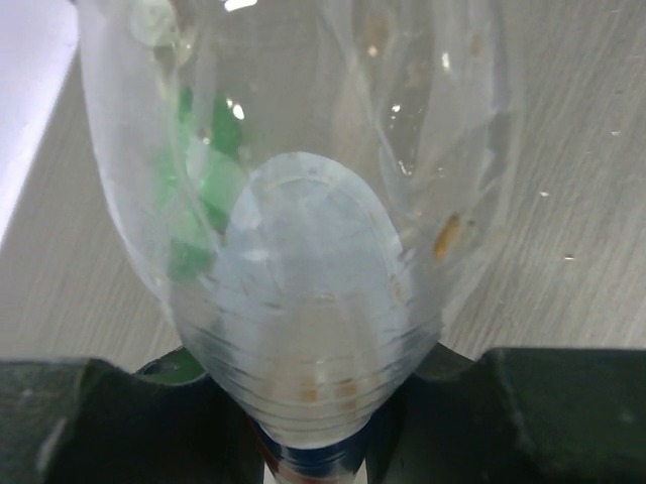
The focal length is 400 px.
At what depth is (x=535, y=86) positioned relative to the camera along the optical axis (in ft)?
0.815

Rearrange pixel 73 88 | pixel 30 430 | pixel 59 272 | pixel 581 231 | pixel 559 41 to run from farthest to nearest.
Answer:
pixel 73 88 > pixel 59 272 > pixel 559 41 > pixel 581 231 > pixel 30 430

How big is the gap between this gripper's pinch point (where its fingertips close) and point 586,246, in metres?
0.170

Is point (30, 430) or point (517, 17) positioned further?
point (517, 17)

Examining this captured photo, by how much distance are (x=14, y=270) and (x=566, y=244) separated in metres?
0.592

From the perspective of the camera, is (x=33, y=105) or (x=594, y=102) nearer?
(x=594, y=102)

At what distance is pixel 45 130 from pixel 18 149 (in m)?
0.057

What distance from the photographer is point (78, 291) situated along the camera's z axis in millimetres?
427

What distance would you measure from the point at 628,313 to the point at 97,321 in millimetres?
444

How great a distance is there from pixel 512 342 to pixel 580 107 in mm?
147

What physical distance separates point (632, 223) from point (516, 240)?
0.193 feet

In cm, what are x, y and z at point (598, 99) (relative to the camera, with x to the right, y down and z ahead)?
(16.2, -8.6, 23.1)

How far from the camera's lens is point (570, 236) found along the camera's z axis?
22.7 cm

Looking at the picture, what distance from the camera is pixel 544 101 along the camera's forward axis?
245mm

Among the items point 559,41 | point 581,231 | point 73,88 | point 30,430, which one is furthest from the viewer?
point 73,88

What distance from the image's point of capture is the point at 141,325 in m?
0.374

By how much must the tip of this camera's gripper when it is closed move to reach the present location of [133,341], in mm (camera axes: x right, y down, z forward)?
(-178, 75, 226)

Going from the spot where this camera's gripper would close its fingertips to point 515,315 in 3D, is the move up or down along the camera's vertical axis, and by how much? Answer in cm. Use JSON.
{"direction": "down", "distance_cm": 2.4}

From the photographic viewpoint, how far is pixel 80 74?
49.0 centimetres

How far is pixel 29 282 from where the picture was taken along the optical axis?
47.2 cm

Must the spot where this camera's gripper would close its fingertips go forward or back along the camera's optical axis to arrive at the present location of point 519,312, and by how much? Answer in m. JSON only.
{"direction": "forward", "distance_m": 0.084}

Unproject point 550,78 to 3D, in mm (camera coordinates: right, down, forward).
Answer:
(142, -104, 245)

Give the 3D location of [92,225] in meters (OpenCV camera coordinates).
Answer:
(-0.255, -0.021, 0.433)

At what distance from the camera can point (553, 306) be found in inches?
8.89

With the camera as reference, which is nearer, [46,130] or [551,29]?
[551,29]

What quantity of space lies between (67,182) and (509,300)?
1.605ft

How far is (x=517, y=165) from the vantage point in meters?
0.247
